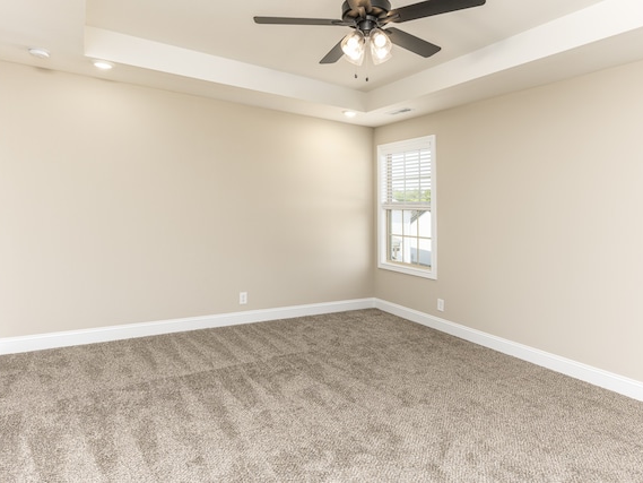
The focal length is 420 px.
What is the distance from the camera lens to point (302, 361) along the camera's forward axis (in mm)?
3558

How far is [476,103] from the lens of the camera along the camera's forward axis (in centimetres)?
413

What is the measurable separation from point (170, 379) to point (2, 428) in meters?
1.00

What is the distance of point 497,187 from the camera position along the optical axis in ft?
12.9

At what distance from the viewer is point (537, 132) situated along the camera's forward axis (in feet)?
11.7

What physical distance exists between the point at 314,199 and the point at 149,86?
7.06 ft

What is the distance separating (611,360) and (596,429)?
2.81 feet

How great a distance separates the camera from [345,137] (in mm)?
5358

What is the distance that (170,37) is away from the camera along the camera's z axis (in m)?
3.42

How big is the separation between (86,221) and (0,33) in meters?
1.57

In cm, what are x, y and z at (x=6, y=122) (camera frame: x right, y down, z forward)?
(-262, -99, 354)

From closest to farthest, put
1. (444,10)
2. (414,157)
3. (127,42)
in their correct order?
(444,10) < (127,42) < (414,157)

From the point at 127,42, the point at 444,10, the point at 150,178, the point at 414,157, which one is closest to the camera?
the point at 444,10

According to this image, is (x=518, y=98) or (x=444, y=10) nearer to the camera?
(x=444, y=10)

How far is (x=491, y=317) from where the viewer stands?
13.2 ft

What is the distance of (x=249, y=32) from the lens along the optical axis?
10.8 feet

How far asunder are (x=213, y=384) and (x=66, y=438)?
97cm

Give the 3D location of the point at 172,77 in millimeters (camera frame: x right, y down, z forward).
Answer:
(-1311, -1443, 3714)

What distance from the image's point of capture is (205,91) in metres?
4.12

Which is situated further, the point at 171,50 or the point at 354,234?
the point at 354,234

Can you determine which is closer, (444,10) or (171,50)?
(444,10)

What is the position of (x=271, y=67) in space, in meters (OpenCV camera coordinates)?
(-0.48, -1.69, 4.07)

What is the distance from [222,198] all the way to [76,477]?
9.94ft
